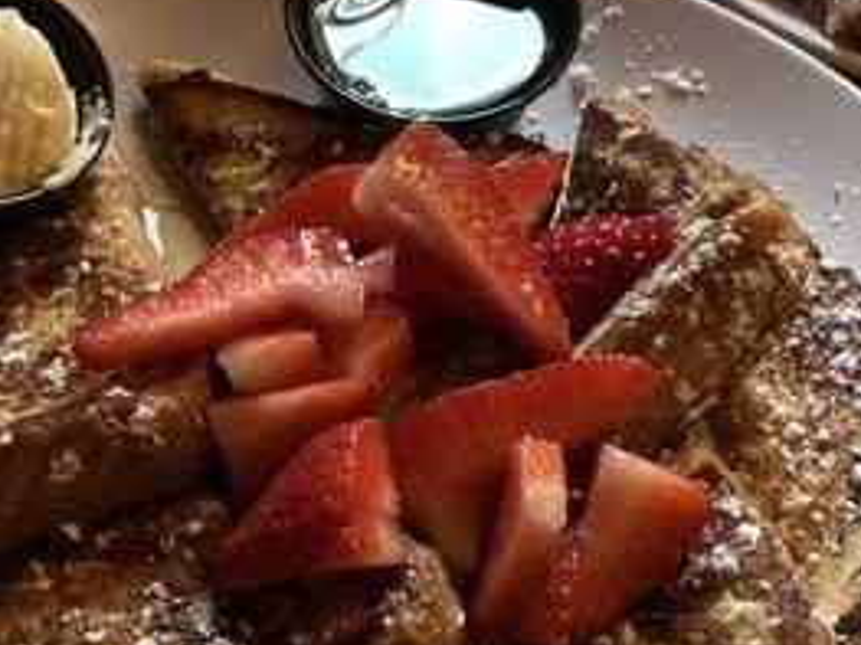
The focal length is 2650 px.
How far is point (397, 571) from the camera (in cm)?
44.5
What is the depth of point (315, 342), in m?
0.475
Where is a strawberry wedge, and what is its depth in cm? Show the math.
Location: (230, 299)
Opposite edges: (73, 348), (351, 263)
Size in pixels = √((351 - 73)² + (348 - 263)²) = 291 px
True size ≈ 5.3 cm
Distance from the camera = focal length × true size / size in pixels = 2650 × 5.3 / 291 = 48.3 cm
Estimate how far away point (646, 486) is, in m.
0.459
